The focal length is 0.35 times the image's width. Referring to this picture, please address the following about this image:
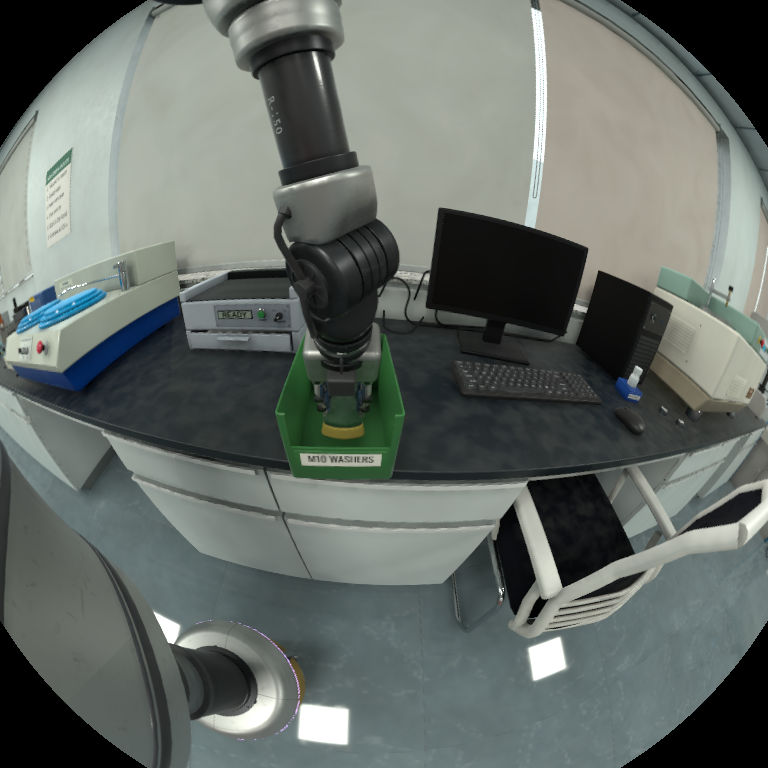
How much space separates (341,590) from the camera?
2.745 feet

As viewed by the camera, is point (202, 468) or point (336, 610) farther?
point (336, 610)

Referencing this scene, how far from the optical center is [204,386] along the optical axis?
51.8cm

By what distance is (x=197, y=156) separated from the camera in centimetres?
59.5

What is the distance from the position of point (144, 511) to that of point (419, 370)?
4.945ft

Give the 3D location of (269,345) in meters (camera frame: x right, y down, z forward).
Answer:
(-0.290, -0.097, 0.642)

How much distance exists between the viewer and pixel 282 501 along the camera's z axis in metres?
0.48

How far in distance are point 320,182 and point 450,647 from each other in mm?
1239

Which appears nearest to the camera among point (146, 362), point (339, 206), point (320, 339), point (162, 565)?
point (339, 206)

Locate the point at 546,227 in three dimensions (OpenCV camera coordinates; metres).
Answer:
(0.609, -0.587, 0.774)

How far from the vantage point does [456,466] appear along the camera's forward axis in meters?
0.41

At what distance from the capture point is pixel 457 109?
0.56 meters

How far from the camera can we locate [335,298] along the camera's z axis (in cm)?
18.6

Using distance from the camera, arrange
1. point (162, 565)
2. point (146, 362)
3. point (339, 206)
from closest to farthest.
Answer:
point (339, 206)
point (146, 362)
point (162, 565)

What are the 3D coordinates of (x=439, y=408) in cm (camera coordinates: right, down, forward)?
(11.0, 4.9, 52.9)

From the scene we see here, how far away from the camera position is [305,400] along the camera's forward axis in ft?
1.57

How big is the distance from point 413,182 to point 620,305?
2.743ft

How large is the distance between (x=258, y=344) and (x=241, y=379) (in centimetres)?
12.5

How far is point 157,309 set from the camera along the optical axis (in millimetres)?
712

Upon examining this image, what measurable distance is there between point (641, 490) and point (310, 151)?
1043mm

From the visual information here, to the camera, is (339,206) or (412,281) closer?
(339,206)

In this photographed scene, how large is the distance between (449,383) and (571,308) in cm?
47.5

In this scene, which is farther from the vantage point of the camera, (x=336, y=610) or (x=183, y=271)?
(x=183, y=271)
